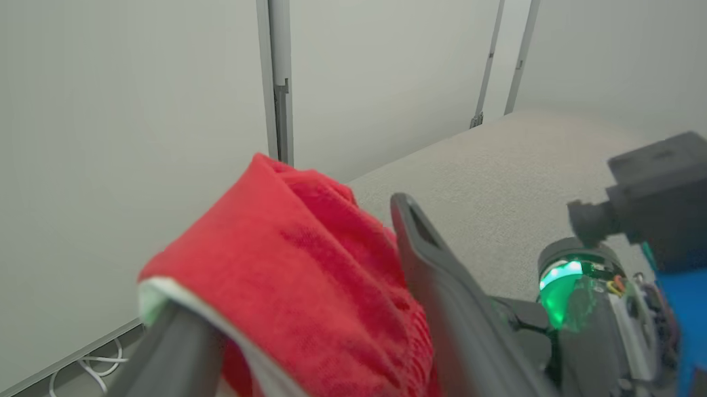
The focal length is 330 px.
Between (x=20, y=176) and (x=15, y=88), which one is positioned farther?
(x=20, y=176)

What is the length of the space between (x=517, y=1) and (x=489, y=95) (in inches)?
14.37

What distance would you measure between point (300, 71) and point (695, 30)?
1123mm

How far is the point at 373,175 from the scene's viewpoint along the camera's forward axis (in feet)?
2.181

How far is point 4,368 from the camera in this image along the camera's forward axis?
0.512 meters

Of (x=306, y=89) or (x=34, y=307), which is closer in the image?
(x=34, y=307)

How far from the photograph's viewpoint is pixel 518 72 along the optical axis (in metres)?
1.295

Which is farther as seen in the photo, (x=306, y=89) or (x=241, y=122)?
(x=306, y=89)

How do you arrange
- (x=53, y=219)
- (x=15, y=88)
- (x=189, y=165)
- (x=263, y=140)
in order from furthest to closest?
(x=263, y=140) > (x=189, y=165) > (x=53, y=219) > (x=15, y=88)

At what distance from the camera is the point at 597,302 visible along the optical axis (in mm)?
156

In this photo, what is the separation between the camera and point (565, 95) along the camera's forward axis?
1.214 m

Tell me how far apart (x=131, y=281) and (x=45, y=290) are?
0.447ft

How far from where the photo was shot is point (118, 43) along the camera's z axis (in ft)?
1.526

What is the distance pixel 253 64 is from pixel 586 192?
25.76 inches

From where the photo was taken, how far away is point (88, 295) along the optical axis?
1.889 ft

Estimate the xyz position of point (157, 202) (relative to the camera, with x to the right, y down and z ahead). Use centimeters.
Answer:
(-37.1, 0.7, 60.9)

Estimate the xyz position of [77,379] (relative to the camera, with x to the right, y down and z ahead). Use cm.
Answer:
(-54.4, 35.9, 62.6)

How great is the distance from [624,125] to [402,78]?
615 millimetres

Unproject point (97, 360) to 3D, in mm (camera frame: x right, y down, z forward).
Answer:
(-524, 333, 655)

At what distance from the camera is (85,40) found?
435 mm

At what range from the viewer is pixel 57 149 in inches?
18.11

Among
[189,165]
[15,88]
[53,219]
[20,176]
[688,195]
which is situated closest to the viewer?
[688,195]

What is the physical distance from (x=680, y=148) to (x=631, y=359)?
0.287ft
